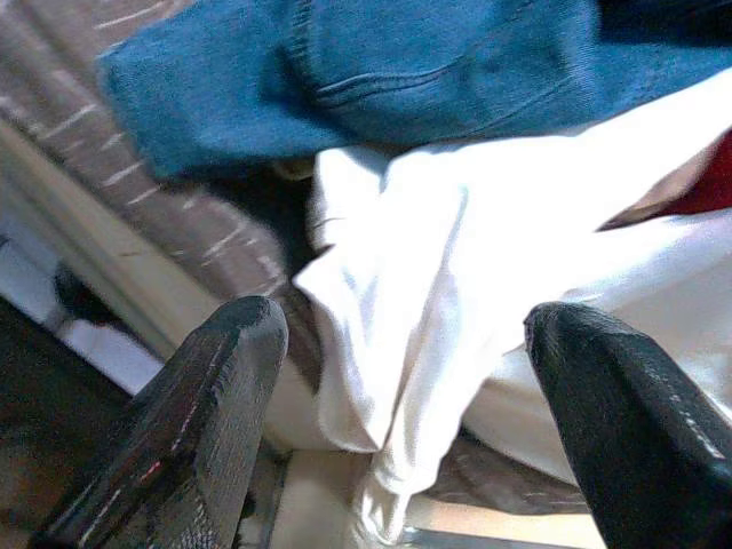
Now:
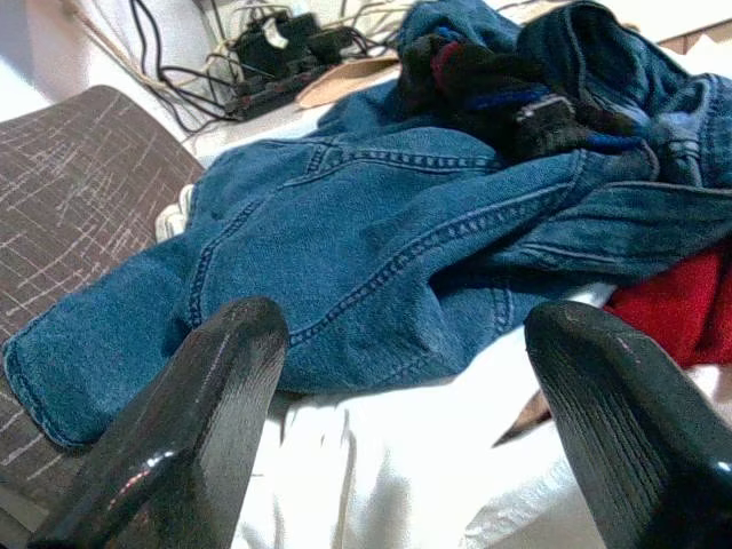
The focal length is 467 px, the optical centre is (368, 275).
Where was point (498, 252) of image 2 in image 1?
out of view
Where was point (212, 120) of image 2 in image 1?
out of view
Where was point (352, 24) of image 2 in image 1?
out of view
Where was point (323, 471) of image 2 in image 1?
[426, 222]
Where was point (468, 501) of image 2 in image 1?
[563, 275]
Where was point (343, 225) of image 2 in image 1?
out of view
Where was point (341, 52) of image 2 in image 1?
out of view
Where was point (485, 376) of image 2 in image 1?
[620, 145]
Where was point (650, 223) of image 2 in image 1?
out of view
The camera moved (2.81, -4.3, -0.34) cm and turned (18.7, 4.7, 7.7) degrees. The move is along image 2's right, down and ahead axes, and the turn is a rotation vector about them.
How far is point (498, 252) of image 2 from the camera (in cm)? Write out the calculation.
Same point in image 1: out of view, so can't triangulate
Estimated depth ≈ 19.6 cm
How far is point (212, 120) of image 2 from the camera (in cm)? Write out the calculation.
Same point in image 1: out of view, so can't triangulate
Estimated depth ≈ 72.1 cm
